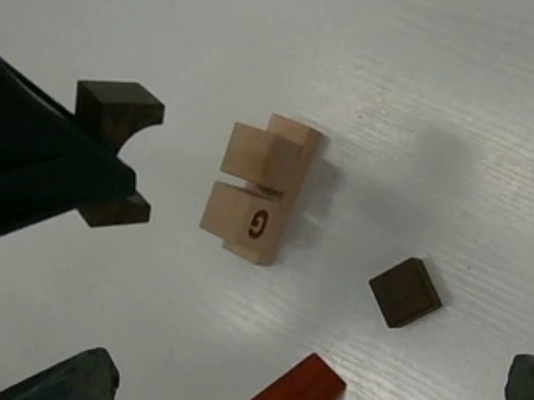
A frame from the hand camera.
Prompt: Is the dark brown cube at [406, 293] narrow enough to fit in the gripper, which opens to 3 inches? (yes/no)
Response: Yes

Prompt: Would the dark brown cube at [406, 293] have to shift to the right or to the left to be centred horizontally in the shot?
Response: Left

